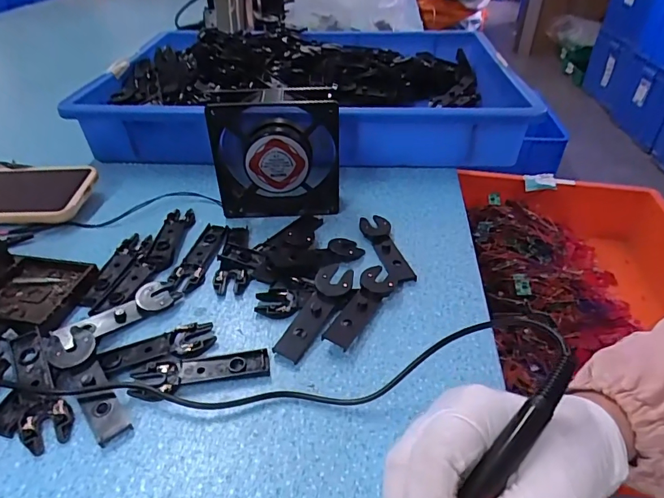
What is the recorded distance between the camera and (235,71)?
609 mm

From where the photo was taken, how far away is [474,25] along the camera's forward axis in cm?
181.5

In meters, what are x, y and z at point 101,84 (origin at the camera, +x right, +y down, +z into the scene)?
(-0.288, -0.205, 0.559)

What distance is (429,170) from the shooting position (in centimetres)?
53.8

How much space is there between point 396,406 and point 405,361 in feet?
0.123

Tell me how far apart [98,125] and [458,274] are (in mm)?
434

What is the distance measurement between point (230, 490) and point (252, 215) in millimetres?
274

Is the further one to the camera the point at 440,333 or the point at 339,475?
the point at 440,333

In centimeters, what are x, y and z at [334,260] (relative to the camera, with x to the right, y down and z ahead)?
(0.2, 1.0, 39.9)

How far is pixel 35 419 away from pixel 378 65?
0.621 metres

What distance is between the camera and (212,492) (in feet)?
0.829

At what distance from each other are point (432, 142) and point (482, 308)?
22.6 cm

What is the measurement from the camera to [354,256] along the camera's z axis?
407 mm

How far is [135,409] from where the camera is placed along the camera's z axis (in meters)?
0.293

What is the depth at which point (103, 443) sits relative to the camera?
0.902ft

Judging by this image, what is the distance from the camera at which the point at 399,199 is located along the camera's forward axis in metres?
0.487

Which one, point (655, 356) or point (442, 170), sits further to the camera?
point (442, 170)

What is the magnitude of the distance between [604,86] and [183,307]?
2770 mm

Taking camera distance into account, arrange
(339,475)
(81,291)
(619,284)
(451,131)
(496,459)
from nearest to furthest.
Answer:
(496,459) < (339,475) < (81,291) < (451,131) < (619,284)

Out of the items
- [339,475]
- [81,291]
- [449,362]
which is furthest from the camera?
[81,291]

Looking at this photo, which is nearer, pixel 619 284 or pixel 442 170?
pixel 442 170

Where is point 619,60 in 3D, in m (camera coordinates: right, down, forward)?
(1.474, -0.968, 2.297)

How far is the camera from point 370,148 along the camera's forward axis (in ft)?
1.722
